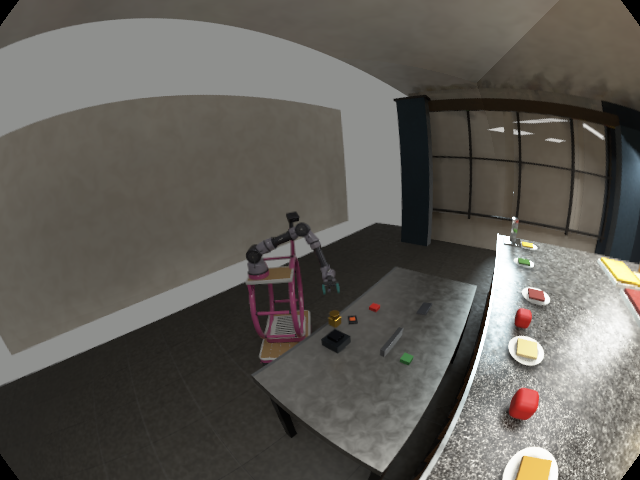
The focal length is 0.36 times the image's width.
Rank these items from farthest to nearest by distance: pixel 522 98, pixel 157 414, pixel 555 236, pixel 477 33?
pixel 555 236 → pixel 522 98 → pixel 477 33 → pixel 157 414

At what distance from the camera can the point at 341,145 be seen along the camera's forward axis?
6625mm

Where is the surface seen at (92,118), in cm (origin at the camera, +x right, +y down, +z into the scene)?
(-367.4, -196.2, 205.9)

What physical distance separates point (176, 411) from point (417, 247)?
498.9cm

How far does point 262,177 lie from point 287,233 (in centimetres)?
354.8

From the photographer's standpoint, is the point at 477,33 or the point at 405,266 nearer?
the point at 477,33

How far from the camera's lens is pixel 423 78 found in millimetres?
3336

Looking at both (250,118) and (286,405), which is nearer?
(286,405)

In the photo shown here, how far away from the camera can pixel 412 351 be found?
110.4 centimetres

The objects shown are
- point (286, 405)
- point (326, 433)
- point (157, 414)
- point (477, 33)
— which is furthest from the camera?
point (477, 33)

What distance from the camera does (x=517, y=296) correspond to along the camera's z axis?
4.091 feet

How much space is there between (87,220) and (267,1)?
3.912m

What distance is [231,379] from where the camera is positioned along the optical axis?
1.880 meters

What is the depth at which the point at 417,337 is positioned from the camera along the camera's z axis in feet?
3.941

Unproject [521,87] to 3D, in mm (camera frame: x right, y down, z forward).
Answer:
(3915, -2963, 2566)

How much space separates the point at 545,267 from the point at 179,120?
5.626 metres

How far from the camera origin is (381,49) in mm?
2373

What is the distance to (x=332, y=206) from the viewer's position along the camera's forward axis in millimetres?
6757

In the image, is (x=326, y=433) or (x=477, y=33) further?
(x=477, y=33)

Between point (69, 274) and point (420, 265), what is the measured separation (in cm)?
619.8

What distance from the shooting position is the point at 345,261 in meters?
4.422

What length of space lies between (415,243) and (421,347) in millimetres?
4156

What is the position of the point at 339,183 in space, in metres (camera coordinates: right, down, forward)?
(0.587, -1.701, 6.830)
